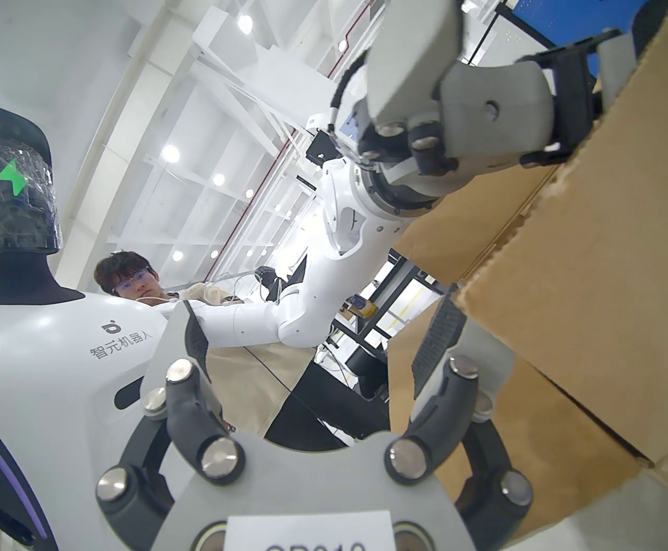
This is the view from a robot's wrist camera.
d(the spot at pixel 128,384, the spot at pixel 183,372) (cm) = 29.1
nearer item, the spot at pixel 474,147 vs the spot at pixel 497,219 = spot at pixel 474,147
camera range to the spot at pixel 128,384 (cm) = 28.4
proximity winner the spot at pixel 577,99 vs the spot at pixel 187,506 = spot at pixel 187,506
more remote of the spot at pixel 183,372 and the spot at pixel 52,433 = spot at pixel 52,433
